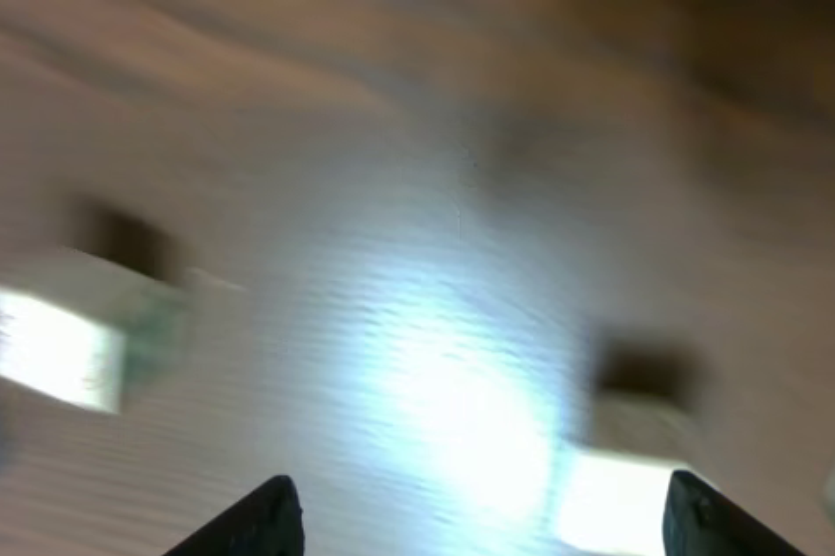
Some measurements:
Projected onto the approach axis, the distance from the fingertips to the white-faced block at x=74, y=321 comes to 0.06 m.
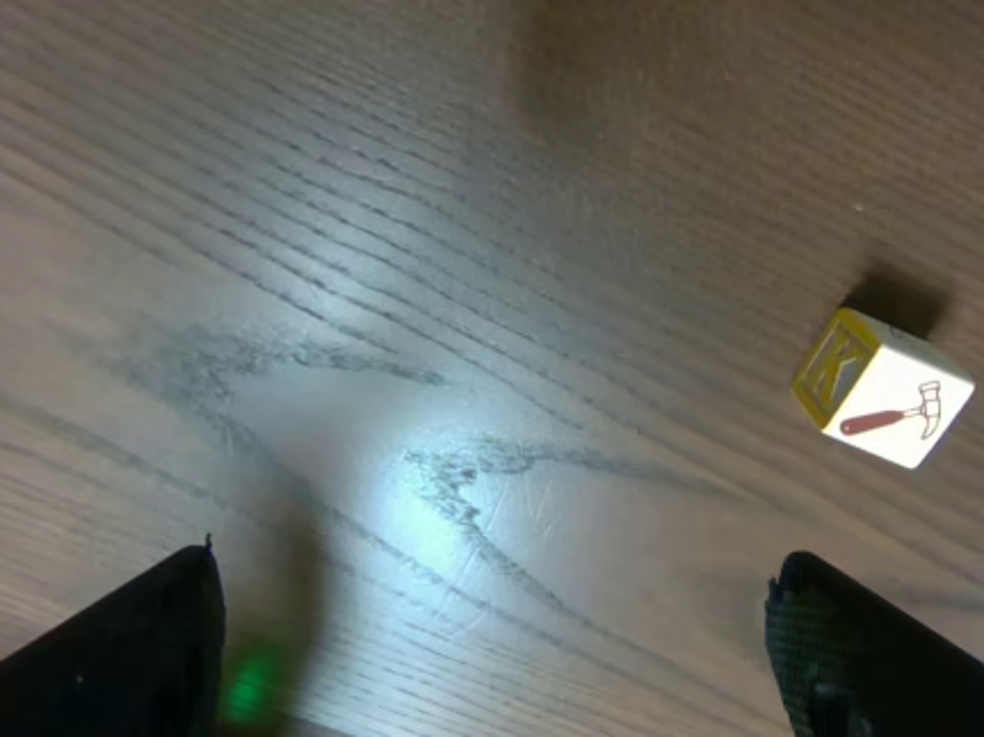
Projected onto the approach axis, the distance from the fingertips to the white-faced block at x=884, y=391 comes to 0.10 m.
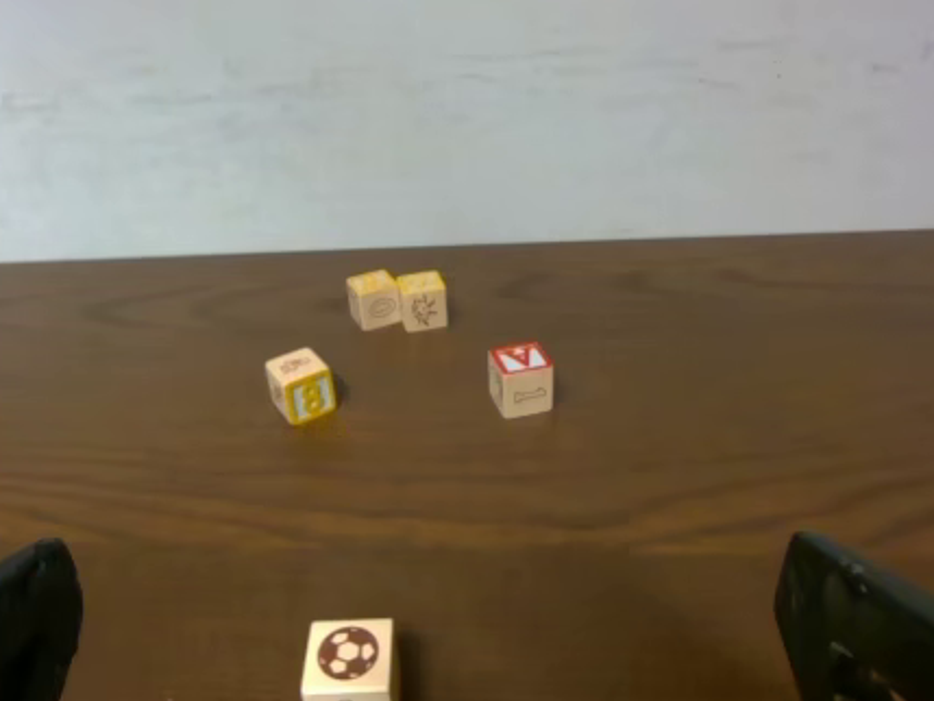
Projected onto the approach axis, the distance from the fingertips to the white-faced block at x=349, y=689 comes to 0.09 m.
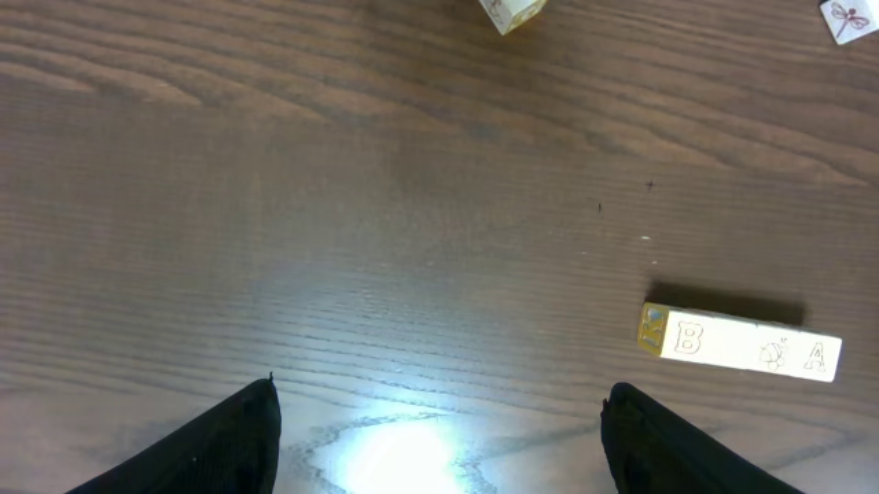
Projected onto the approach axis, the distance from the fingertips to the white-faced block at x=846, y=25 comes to 0.25 m.
